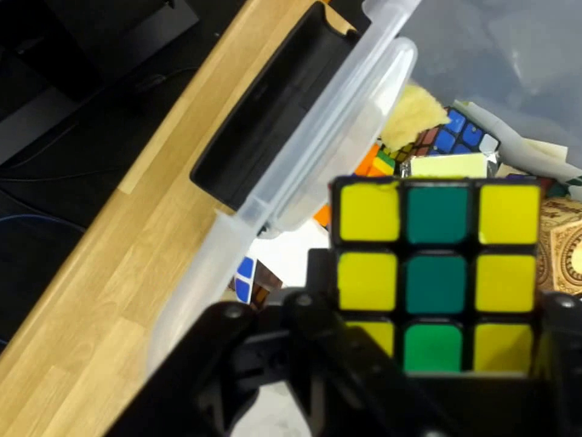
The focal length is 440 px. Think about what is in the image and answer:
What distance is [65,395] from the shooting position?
1.415ft

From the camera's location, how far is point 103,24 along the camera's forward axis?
3.499ft

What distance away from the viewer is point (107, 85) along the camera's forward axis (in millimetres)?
1063

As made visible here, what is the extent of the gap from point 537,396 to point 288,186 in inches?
4.46

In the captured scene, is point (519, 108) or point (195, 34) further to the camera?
point (195, 34)

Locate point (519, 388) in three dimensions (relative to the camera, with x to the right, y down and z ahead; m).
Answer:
(0.048, 0.035, 0.089)

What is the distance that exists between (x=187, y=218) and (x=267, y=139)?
9.13 inches

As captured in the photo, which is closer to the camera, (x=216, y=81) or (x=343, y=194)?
(x=343, y=194)

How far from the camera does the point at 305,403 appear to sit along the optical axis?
0.386ft

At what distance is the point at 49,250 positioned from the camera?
1091 millimetres

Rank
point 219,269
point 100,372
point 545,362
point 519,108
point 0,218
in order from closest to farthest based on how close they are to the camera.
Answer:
1. point 545,362
2. point 219,269
3. point 519,108
4. point 100,372
5. point 0,218

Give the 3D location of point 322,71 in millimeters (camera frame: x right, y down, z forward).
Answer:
(17, -75, 228)

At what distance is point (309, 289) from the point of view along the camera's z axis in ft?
0.440

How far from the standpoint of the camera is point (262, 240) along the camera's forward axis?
12.47 inches

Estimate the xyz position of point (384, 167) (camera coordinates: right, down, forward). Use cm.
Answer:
(7.0, -3.8, 32.8)

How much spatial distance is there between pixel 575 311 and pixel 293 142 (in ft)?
0.372

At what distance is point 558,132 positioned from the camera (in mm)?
327

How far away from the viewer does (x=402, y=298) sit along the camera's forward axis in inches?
4.81

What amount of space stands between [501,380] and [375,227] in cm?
4.9

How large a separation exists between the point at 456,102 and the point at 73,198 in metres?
0.977

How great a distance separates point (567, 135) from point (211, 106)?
31.4 centimetres

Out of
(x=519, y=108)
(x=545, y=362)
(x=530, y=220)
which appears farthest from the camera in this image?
(x=519, y=108)

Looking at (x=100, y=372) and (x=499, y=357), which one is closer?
(x=499, y=357)
